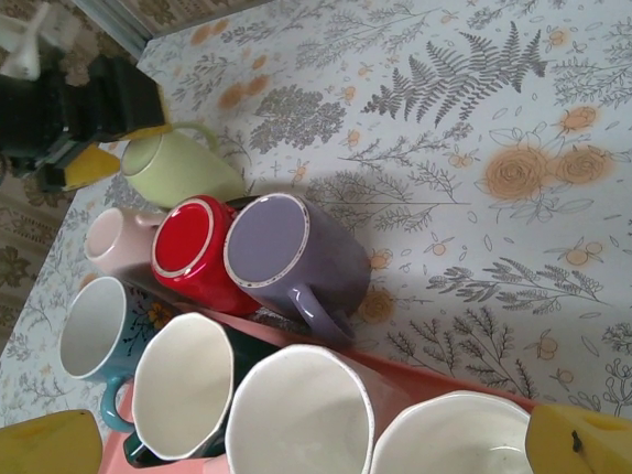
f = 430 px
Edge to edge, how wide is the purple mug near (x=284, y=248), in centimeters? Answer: 7.8 cm.
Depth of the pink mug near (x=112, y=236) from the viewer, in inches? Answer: 14.7 in.
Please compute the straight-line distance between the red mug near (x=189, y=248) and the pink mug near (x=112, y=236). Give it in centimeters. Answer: 8.3 cm.
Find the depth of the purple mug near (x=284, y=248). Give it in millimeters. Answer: 289 mm.
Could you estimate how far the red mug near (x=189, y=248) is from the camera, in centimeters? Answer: 34.2 cm.
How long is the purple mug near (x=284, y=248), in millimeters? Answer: 114 mm.
